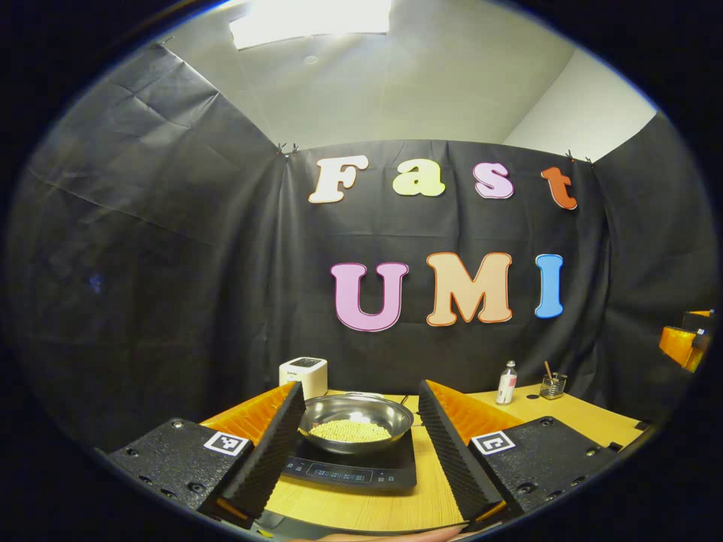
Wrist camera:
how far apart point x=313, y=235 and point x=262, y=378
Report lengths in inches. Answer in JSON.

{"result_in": 29.6}

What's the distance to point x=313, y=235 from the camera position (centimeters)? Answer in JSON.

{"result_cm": 106.3}

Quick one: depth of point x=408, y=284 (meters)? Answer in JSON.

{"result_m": 0.926}

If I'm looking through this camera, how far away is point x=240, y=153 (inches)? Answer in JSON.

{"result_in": 36.1}

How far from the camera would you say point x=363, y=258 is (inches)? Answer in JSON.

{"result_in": 39.2}

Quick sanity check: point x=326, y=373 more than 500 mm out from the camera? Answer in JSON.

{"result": true}

